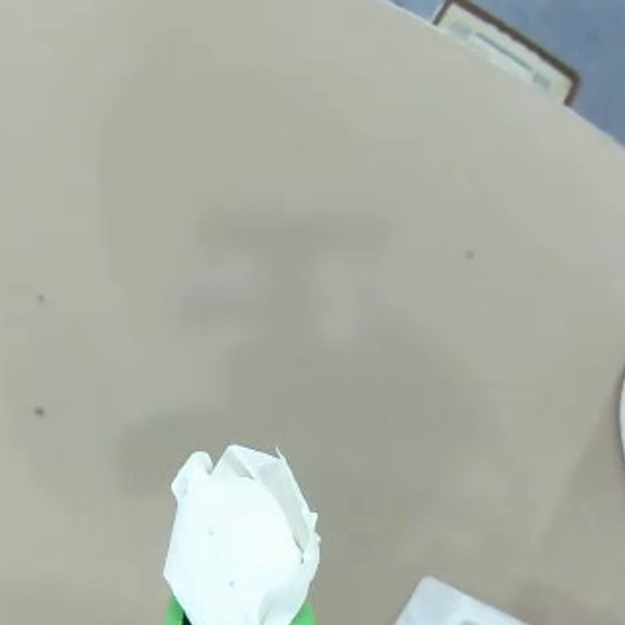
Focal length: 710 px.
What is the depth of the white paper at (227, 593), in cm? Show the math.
True size ≈ 2.4 cm
Endpoints: (172, 588), (304, 600)
Size in pixels = sqrt((304 - 172)^2 + (600 - 588)^2) = 133 px
Depth = focal length * true size / size in pixels = 710 * 2.4 / 133 = 12.8 cm
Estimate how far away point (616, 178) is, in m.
0.32
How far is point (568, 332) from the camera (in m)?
0.33
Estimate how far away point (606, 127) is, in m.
1.21
